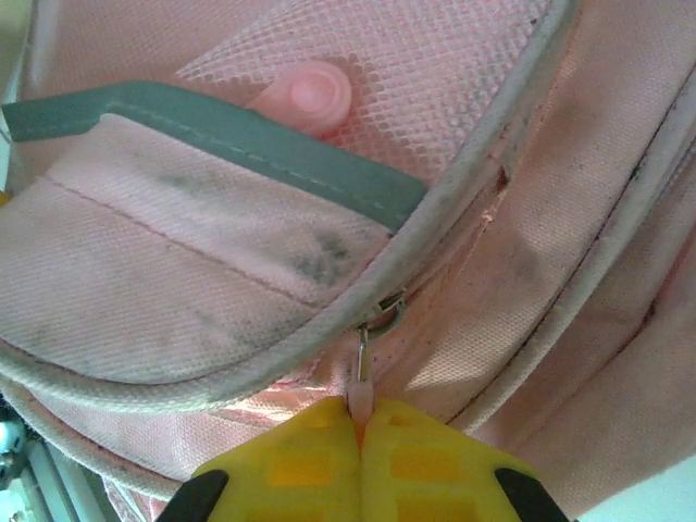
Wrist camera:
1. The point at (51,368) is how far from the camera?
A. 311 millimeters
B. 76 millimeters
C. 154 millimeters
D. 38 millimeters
B
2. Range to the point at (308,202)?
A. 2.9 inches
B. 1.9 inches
A
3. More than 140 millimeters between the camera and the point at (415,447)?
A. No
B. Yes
A
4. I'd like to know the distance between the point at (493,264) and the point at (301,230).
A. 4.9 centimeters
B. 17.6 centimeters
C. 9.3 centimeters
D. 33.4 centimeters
A
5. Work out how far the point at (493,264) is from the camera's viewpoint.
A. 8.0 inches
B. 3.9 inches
B
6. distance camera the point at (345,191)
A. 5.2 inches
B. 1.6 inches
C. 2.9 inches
C
